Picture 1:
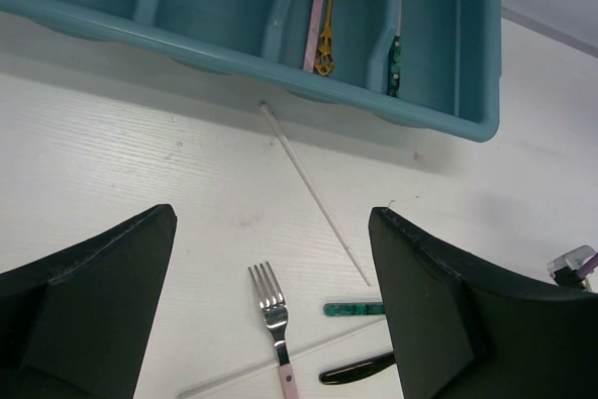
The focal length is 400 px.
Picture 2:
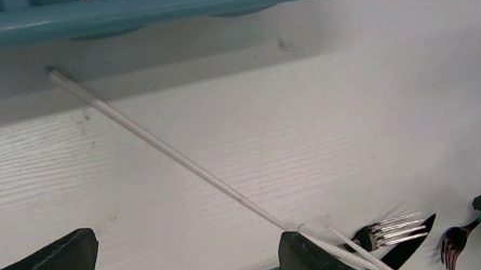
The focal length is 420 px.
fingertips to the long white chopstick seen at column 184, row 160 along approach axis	159 millimetres.
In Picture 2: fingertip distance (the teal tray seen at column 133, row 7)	173 millimetres.
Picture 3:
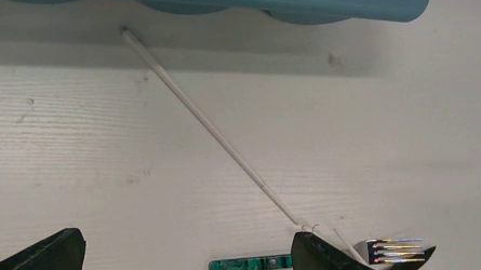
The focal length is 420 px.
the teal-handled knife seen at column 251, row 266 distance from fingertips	232 millimetres.
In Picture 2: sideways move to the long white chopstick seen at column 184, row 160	11 millimetres left.
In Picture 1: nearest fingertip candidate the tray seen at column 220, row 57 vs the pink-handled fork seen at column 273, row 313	The tray.
